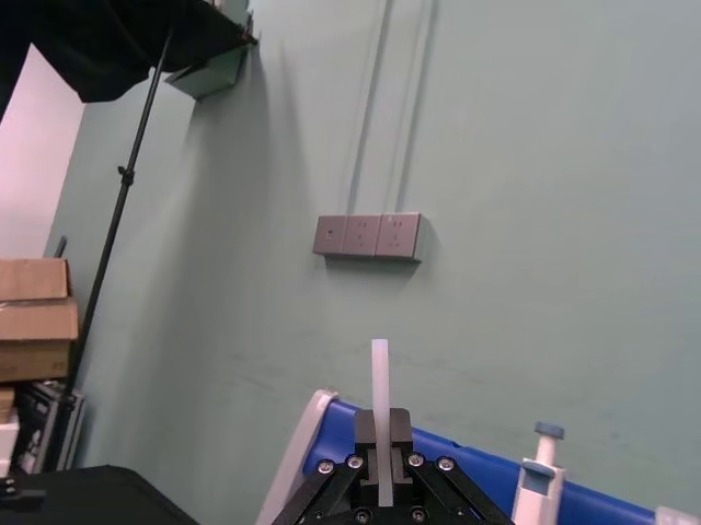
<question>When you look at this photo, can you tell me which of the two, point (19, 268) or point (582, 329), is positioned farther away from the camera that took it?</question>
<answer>point (19, 268)</answer>
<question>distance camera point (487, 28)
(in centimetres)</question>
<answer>86.6</answer>
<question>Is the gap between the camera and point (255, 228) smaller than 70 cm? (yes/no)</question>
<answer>No.</answer>
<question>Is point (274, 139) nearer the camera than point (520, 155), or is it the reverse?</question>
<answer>point (520, 155)</answer>
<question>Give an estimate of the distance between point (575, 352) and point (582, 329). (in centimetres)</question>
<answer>3.6</answer>
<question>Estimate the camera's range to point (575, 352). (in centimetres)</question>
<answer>64.1</answer>
